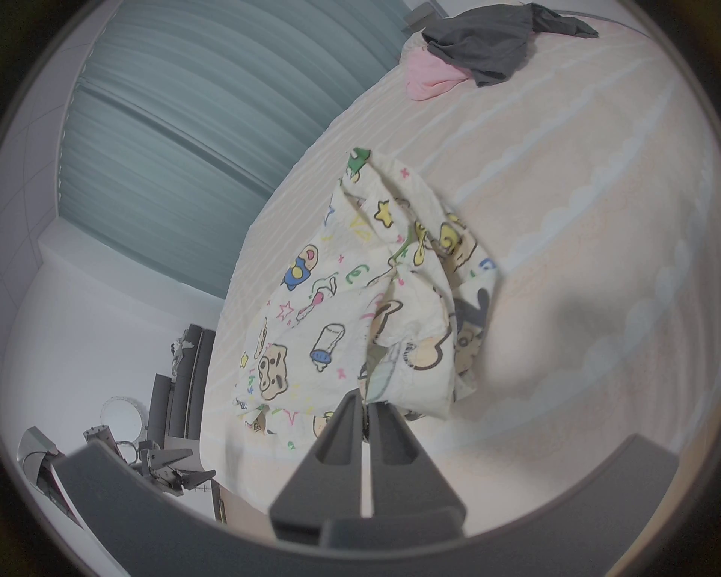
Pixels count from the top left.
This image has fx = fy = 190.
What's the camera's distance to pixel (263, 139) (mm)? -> Approximately 1082 mm.
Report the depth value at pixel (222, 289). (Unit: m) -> Approximately 2.038 m.
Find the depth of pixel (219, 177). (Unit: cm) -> Approximately 118.1 cm.
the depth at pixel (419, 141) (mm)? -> Approximately 218 mm.
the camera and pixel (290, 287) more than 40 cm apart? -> No.
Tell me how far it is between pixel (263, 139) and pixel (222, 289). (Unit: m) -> Approximately 1.721 m.
